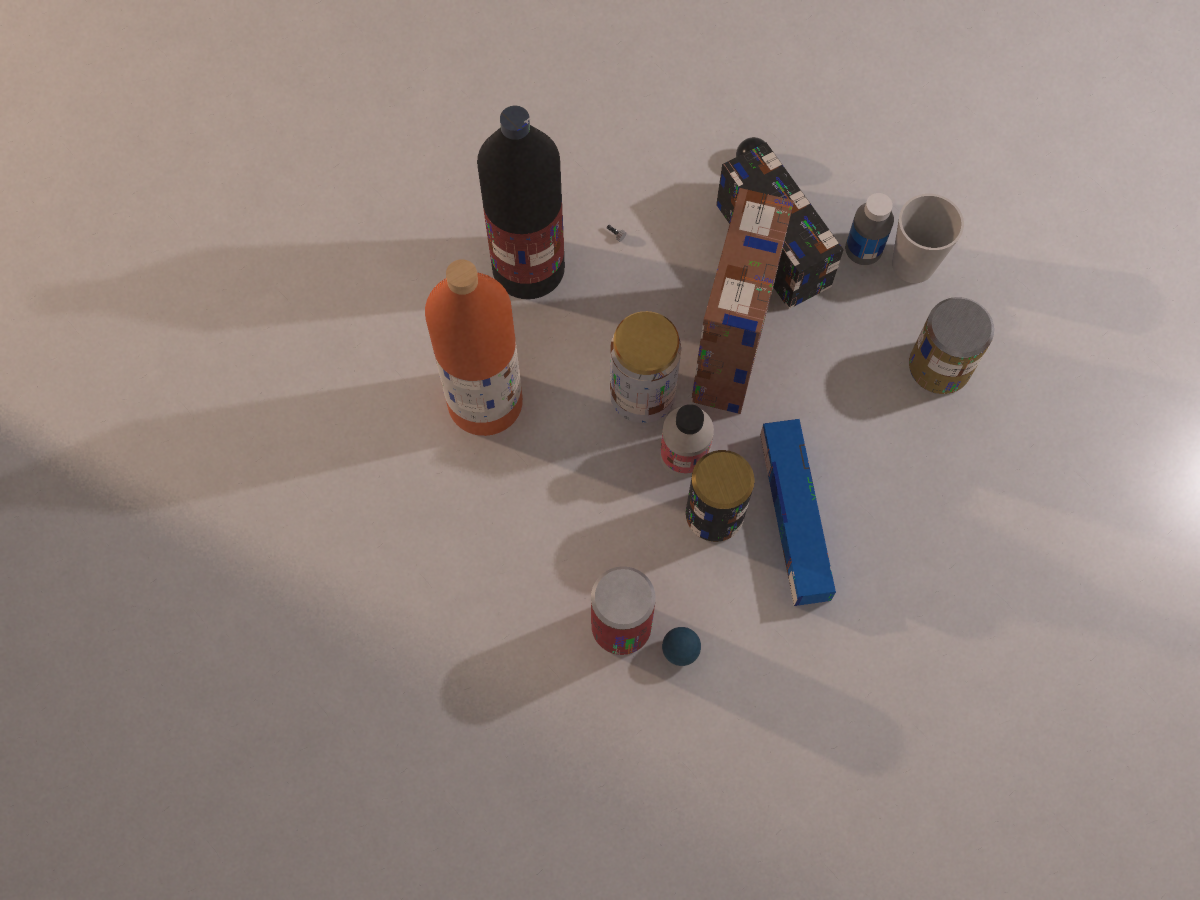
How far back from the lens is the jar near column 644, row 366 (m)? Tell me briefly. 1.5 m.
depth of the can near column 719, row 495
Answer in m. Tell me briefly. Approximately 1.5 m.
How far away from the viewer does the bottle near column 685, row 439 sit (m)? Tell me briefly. It's 1.6 m away.
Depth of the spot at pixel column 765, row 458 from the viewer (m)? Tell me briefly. Approximately 1.6 m.
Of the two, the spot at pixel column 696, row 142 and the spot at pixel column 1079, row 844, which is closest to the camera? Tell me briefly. The spot at pixel column 1079, row 844 is in front.
